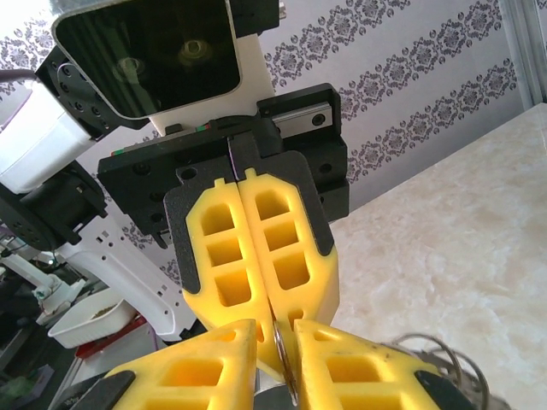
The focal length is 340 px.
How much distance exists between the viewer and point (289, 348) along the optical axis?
95 mm

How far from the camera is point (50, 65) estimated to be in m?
0.221

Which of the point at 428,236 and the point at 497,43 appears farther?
the point at 497,43

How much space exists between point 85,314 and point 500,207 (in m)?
1.070

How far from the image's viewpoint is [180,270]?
10.6 cm

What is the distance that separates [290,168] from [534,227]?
50.5 cm

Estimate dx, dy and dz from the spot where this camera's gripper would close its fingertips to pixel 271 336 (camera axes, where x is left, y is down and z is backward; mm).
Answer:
(1, 2, -4)

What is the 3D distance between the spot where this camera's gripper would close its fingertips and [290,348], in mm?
6

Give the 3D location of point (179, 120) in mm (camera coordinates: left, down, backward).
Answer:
(39, -36, -137)

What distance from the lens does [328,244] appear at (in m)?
0.106

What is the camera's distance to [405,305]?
484 mm

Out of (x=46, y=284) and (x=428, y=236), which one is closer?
(x=428, y=236)

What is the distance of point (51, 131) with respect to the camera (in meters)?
0.274

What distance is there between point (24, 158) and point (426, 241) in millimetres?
557

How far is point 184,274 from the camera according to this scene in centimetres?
10.5

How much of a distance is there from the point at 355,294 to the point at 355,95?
404mm

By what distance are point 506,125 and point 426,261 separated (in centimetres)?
38.8

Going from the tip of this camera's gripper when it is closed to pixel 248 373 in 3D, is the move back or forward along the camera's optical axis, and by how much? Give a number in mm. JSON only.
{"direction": "back", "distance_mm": 24}

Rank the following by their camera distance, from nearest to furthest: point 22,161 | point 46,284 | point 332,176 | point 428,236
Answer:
point 332,176 < point 22,161 < point 428,236 < point 46,284

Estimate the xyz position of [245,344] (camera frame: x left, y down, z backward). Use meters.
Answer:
(0.006, 0.030, -0.075)

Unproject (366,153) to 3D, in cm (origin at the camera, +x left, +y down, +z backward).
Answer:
(-20.7, -12.4, -75.2)

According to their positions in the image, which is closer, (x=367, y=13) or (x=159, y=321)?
(x=159, y=321)

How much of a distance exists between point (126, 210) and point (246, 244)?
63mm

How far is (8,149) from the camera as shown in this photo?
1.017 ft

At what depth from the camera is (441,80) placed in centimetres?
69.9

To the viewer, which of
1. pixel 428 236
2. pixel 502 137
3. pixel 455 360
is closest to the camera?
pixel 455 360

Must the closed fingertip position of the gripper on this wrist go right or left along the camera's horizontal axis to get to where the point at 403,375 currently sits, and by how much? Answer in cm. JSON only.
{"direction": "right", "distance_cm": 2.4}
